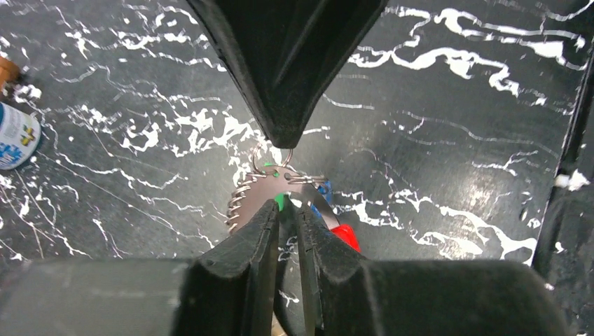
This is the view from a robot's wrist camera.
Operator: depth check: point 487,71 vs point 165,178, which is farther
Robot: Point 165,178
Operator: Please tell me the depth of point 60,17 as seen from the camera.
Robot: 39.4 cm
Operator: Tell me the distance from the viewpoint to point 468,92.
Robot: 23.0 cm
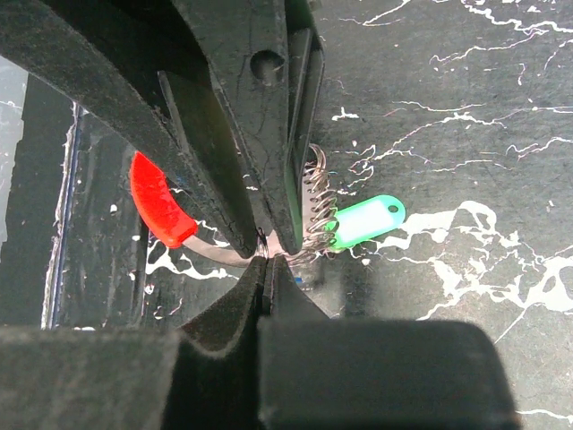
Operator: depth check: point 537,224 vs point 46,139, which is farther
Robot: Point 46,139
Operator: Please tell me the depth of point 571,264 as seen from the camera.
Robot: 19.8 cm
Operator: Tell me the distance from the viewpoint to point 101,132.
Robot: 29.1 cm
